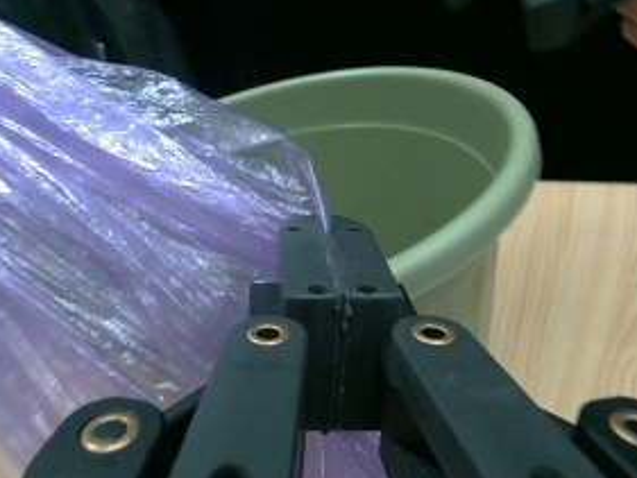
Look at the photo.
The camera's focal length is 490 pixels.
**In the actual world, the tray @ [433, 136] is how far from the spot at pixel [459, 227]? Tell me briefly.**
I can't see the tray here.

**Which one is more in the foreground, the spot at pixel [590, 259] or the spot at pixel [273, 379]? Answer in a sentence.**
Looking at the spot at pixel [590, 259] and the spot at pixel [273, 379], what sits nearer the lens is the spot at pixel [273, 379].

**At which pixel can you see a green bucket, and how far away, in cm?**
[436, 164], 26.2 centimeters

